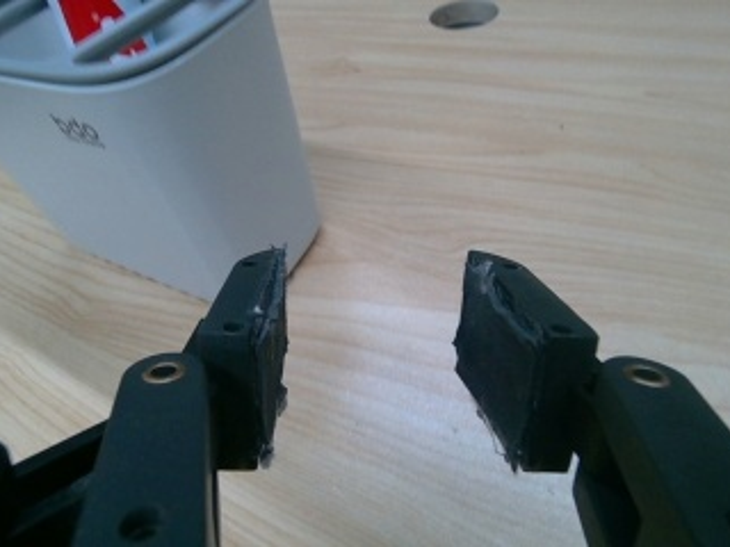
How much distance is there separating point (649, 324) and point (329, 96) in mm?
229

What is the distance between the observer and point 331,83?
0.333 metres

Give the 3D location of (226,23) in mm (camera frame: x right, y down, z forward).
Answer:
(-41, -74, 144)

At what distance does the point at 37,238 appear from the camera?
27.2 centimetres

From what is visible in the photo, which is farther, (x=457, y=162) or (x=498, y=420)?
(x=457, y=162)

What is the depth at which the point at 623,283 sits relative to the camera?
0.652 feet

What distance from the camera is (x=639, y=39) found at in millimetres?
311

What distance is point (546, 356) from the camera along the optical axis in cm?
7.5

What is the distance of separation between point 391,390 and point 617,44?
0.877 feet

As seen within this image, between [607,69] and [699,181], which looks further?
[607,69]

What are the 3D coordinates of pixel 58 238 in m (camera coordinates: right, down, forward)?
(-0.174, -0.020, 0.270)

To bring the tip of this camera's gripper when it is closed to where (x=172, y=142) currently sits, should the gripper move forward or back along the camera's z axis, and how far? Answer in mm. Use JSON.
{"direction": "forward", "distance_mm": 33}

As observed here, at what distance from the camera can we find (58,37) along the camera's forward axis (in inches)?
8.02

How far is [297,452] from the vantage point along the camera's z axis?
0.172 m

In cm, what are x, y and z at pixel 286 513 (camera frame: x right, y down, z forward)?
(-2.6, 7.8, 16.0)

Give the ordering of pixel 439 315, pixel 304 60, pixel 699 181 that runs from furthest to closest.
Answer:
1. pixel 304 60
2. pixel 699 181
3. pixel 439 315

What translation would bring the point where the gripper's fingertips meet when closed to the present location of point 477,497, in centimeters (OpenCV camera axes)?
(3.3, 6.3, 4.3)

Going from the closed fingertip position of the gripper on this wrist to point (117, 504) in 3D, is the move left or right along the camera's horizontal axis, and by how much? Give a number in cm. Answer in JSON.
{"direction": "left", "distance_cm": 2.6}

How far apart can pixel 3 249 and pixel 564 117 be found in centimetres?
32.2

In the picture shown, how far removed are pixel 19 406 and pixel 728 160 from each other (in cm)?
33.1

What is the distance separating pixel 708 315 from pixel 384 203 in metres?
0.139

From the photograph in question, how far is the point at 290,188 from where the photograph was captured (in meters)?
0.202

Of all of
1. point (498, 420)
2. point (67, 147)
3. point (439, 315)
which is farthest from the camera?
point (439, 315)

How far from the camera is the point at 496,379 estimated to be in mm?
87

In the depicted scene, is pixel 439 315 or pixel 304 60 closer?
pixel 439 315

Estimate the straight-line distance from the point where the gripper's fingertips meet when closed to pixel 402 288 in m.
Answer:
0.101

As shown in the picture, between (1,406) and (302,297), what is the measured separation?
137 millimetres
